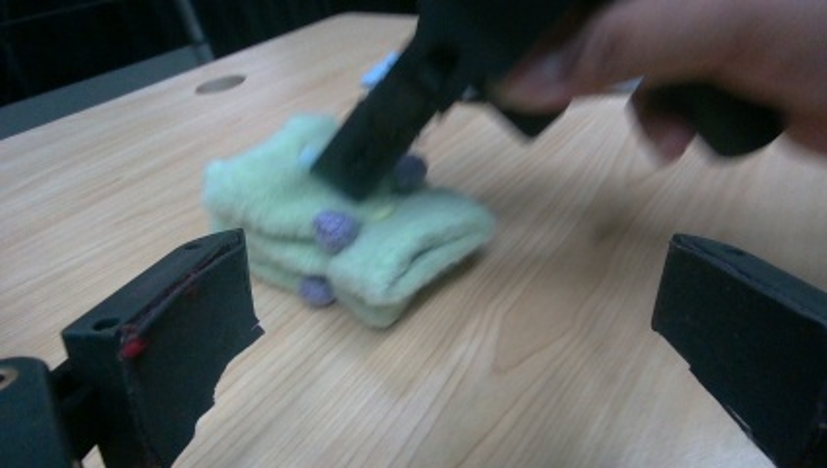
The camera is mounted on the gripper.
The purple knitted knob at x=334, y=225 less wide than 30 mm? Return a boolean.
true

